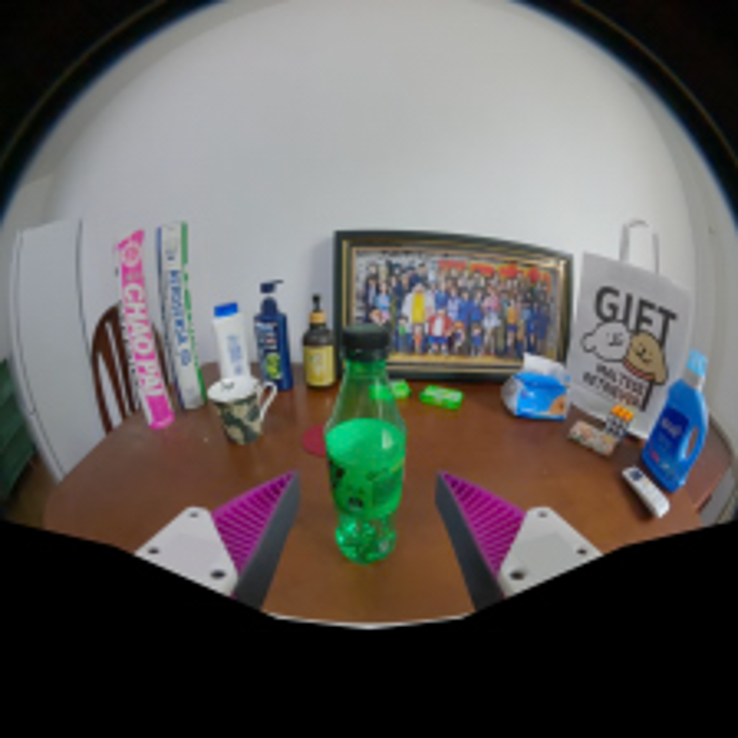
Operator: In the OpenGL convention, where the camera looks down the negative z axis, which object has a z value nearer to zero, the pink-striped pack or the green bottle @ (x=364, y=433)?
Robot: the green bottle
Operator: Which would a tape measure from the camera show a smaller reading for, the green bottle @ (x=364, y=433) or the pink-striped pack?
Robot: the green bottle
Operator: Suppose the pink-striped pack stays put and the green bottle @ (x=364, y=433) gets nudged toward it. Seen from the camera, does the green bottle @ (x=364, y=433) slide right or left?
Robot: left
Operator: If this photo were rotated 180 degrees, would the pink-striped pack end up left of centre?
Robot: no
